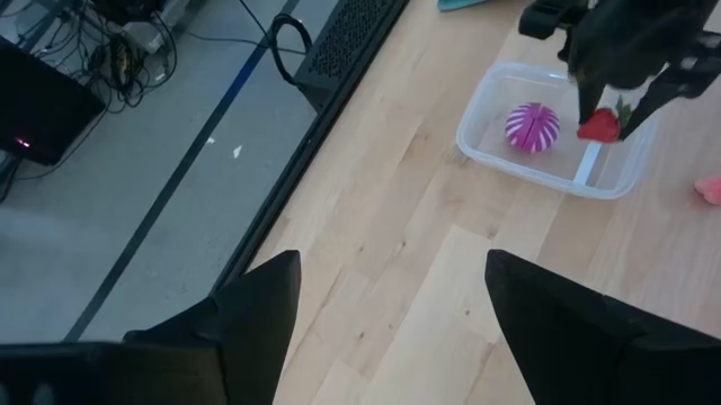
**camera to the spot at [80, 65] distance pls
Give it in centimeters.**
It's 215.6 centimeters away.

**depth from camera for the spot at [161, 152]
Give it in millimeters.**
That's 1854 millimeters.

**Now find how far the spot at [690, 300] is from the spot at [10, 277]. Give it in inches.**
roughly 105.4 inches

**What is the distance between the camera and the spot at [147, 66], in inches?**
The depth is 82.1 inches.

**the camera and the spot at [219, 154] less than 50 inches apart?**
No

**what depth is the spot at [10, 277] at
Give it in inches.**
74.6 inches.

